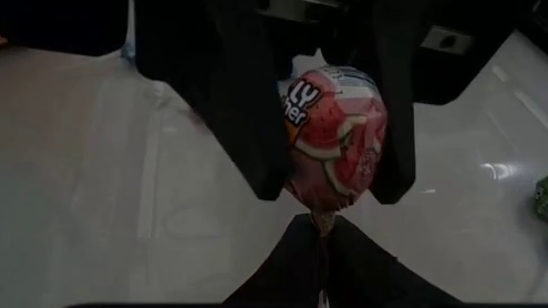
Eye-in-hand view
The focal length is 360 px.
Q: Estimate depth: the point at (43, 54).
A: 348 mm
Q: Which is farther out, the point at (27, 300) or the point at (415, 234)?
A: the point at (415, 234)
Q: how far the point at (196, 246) from the point at (27, 300)
A: 89 mm
Q: the depth at the point at (2, 183)?
A: 240 mm
Q: Could you estimate how far the point at (478, 250) is from the camera?
A: 218 mm
Q: The point at (415, 234) from the point at (478, 250), distance?
A: 39 mm
